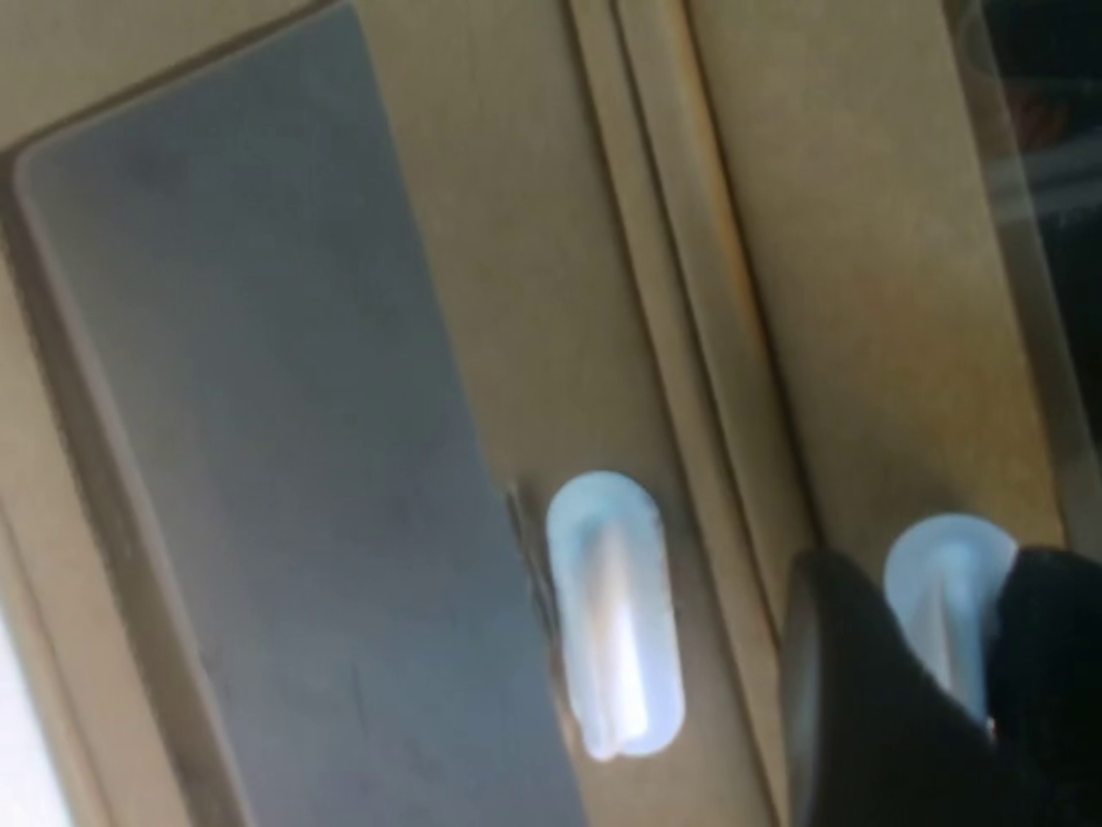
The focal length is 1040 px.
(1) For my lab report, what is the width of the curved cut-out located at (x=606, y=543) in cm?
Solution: 1.5
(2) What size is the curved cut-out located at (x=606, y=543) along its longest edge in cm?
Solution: 3.8
